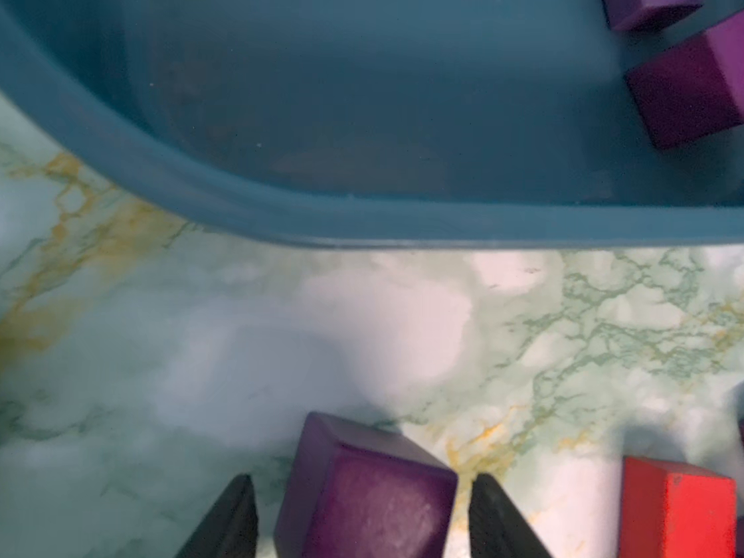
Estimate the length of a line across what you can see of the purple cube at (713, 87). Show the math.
True size ≈ 2.9 cm
Opposite edges: (688, 38), (734, 126)
Apparent size = √((734 − 688)² + (126 − 38)²) = 99 px
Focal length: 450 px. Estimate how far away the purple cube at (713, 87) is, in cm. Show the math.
Distance = focal length × true size / apparent size = 450 × 2.9 / 99 = 13.2 cm
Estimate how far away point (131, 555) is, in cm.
10.0
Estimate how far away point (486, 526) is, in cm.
8.3
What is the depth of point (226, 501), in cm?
8.3
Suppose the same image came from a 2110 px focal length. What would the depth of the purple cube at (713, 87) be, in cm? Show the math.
Distance = focal length × true size / apparent size = 2110 × 2.9 / 99 = 61.8 cm
